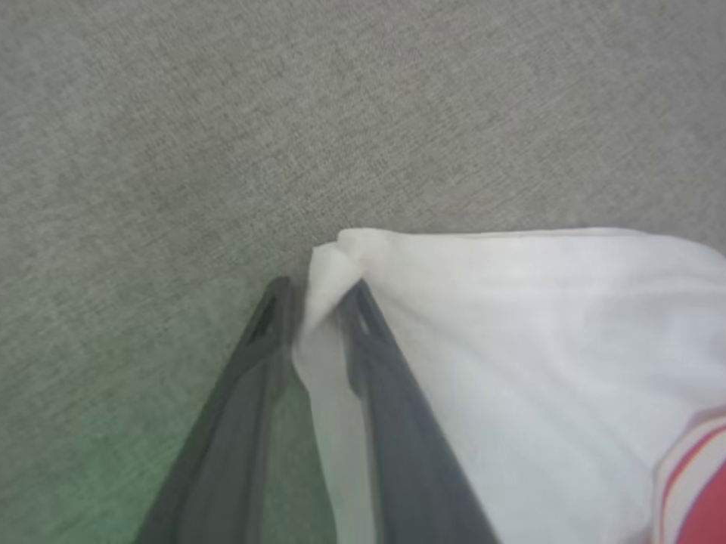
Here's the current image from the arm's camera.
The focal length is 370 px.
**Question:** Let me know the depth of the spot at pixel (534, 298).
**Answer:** 108 mm.

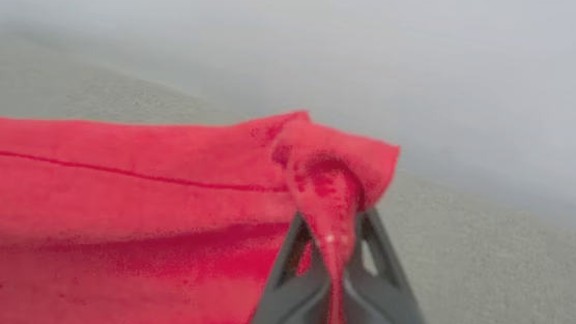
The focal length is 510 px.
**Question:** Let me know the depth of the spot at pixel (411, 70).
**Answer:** 585 mm.

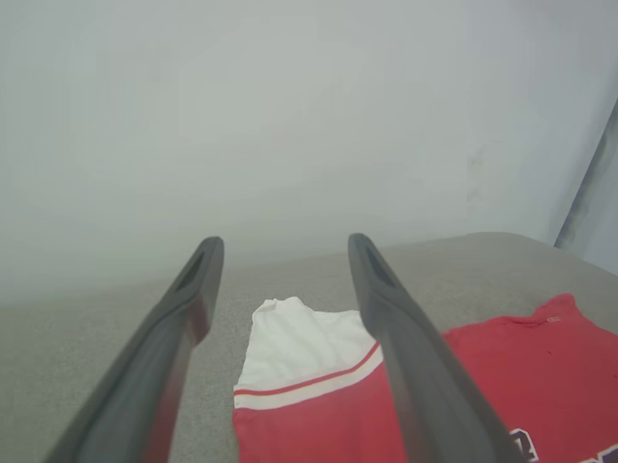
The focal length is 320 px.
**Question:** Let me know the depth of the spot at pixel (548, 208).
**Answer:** 985 mm.

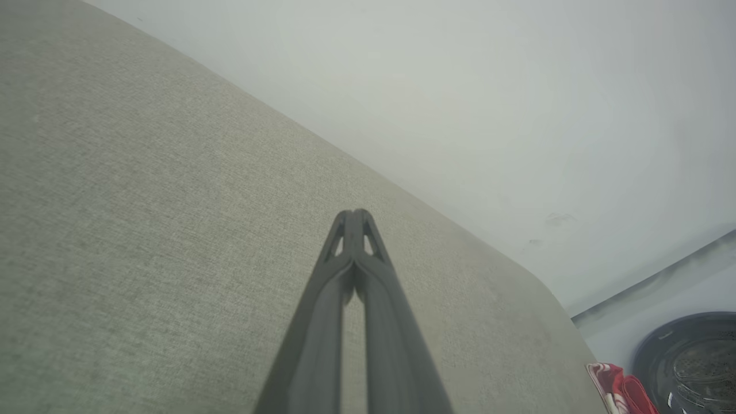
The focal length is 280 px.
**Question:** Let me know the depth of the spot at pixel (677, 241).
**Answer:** 855 mm.

